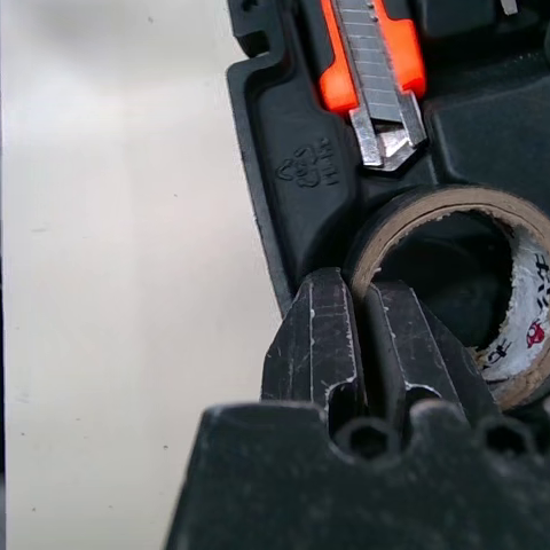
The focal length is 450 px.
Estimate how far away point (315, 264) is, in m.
0.112
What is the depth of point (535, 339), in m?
0.107
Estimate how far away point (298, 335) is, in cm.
7.8
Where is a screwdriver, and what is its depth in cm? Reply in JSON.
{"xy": [368, 62], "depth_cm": 12.4}
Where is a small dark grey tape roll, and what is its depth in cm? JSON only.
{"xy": [519, 363], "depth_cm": 10.8}
